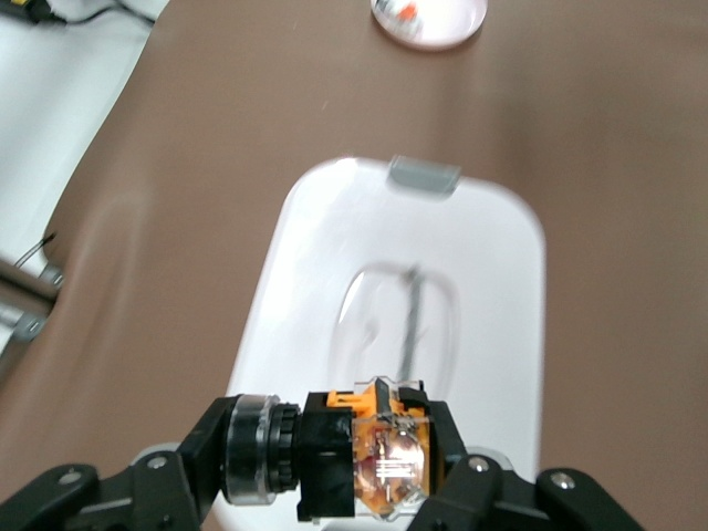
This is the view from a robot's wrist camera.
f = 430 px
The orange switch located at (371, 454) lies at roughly 128mm from the camera.
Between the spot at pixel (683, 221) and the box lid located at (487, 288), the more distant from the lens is the spot at pixel (683, 221).
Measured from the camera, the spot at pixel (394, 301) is 356mm away.
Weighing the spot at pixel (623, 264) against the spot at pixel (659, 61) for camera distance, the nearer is the spot at pixel (623, 264).
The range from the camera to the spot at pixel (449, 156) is 596mm.
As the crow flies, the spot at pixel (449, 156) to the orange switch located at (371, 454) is 529mm.
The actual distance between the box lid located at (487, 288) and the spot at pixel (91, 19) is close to 729mm.
